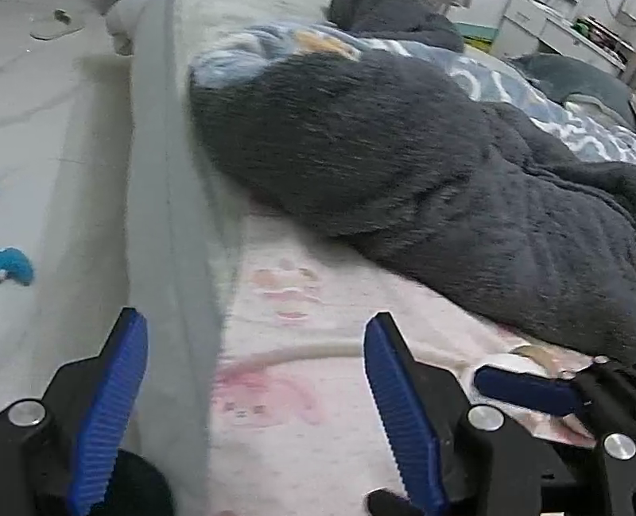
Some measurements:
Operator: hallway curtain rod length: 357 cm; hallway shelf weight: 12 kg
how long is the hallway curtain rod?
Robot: 357 cm
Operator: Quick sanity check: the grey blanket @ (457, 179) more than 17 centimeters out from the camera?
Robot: Yes.
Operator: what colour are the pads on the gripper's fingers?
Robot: they're blue.
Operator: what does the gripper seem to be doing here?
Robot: handling bedding on a bed
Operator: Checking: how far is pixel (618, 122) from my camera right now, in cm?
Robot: 137.5 centimeters.
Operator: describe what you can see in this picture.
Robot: a black and blue gripper is held over a messy bed with a fuzzy dark blanket, a pale pink printed sheet and some patterned bedding, with a light floor off to the left.
